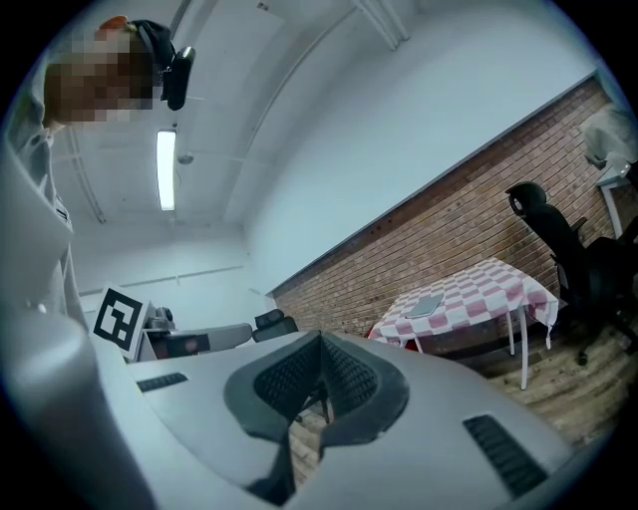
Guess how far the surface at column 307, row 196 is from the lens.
The depth is 1.67 m.
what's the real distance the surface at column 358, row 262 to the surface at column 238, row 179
About 2.22 m.
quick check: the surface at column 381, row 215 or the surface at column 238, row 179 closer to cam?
Closer: the surface at column 381, row 215
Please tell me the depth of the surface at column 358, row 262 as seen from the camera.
Close to 1.49 m.
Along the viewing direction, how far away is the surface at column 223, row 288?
It's about 2.37 m away.
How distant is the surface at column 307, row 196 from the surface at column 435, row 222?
About 1.31 m apart.
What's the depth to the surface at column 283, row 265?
Roughly 2.16 m from the viewpoint.
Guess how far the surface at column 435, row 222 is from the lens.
The surface at column 435, row 222 sits about 0.98 m away.
